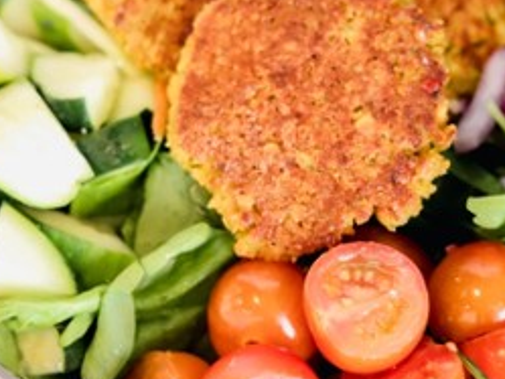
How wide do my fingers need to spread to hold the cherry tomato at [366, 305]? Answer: 26 millimeters
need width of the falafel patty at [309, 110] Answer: 66 millimeters
